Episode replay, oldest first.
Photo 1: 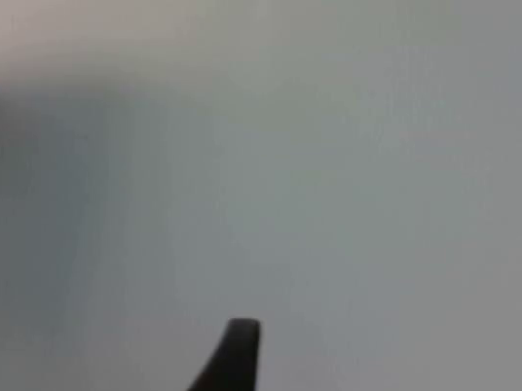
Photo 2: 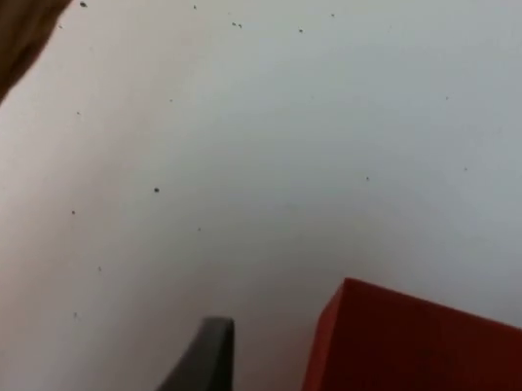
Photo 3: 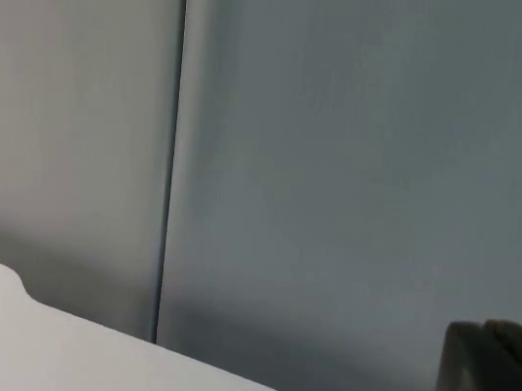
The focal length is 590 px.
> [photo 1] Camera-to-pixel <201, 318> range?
38.4 centimetres
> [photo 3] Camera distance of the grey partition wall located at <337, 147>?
49.1 centimetres
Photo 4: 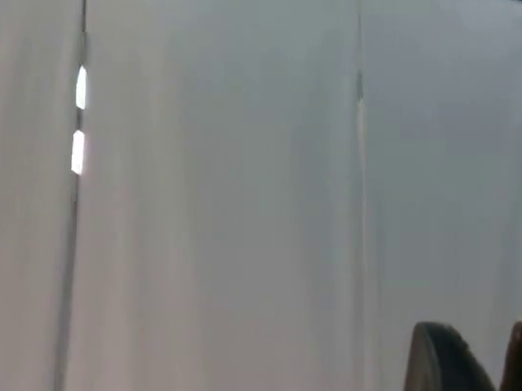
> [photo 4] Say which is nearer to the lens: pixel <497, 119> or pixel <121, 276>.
pixel <121, 276>
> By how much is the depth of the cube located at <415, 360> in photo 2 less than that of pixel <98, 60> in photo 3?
38.5 centimetres
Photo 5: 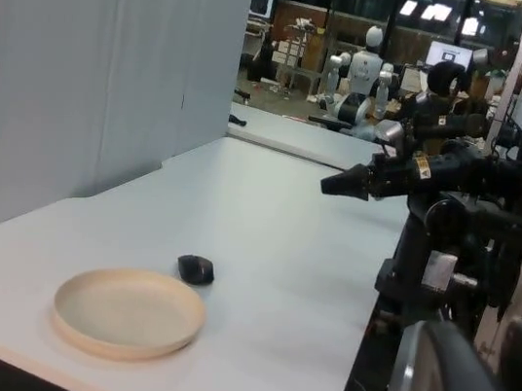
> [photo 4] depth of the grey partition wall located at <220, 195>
78.6 centimetres
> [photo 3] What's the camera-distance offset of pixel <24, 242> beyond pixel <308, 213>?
14.6 centimetres
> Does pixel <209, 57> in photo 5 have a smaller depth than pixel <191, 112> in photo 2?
no
